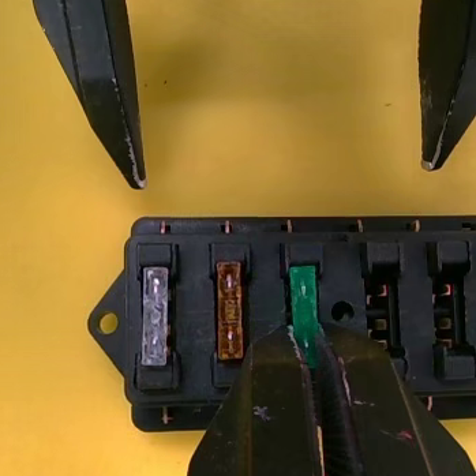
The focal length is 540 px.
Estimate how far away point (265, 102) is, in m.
0.148
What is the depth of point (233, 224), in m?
0.132
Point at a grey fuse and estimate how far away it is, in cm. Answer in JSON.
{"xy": [156, 318], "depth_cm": 11.0}
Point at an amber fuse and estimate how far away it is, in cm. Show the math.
Position in the image: (231, 310)
Opposite edges: (229, 262), (230, 359)
Span in the image = sqrt((230 - 229)^2 + (359 - 262)^2) = 97 px
Actual span: about 2.0 cm
Depth = focal length * actual span / span in the image = 540 * 2.0 / 97 = 11.1 cm
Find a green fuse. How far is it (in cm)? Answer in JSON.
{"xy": [302, 302], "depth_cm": 11.0}
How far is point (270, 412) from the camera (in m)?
0.067
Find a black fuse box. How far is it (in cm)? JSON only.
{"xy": [463, 304], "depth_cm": 11.9}
